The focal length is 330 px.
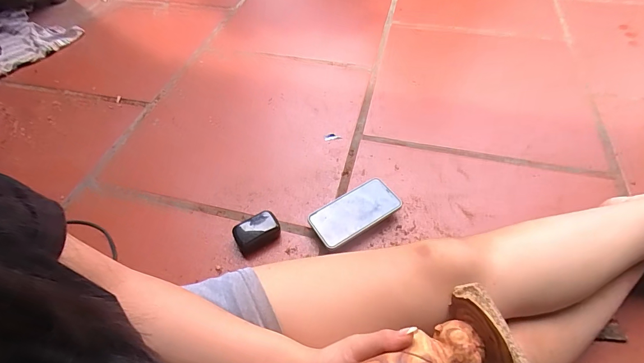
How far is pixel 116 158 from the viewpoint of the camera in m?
0.73

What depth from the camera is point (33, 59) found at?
3.314ft

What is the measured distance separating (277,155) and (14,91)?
2.573ft

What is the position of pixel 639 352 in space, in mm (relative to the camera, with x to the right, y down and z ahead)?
(446, 240, 470)

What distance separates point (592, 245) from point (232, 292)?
1.434 feet

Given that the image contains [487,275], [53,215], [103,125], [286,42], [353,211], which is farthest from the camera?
[286,42]

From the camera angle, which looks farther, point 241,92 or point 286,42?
point 286,42

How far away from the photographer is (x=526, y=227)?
43.7 centimetres

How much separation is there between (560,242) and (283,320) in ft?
1.14

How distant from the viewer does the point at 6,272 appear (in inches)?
7.35

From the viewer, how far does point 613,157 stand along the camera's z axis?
688 mm

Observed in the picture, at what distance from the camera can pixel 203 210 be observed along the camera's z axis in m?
0.63

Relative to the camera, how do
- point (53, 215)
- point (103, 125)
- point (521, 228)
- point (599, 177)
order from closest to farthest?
point (53, 215) < point (521, 228) < point (599, 177) < point (103, 125)

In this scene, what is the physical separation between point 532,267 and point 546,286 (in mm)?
27

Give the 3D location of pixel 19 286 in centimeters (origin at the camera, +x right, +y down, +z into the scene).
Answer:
(-17.0, 5.9, 18.8)

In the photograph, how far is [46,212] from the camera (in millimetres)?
302

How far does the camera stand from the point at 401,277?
0.36 metres

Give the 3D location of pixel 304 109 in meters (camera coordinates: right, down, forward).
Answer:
(-0.042, -0.170, 0.794)

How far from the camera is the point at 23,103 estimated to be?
859mm

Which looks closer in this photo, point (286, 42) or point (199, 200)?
point (199, 200)

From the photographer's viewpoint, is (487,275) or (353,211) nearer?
(487,275)

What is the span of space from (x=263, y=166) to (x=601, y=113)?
0.80 metres

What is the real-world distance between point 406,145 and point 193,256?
0.47 m
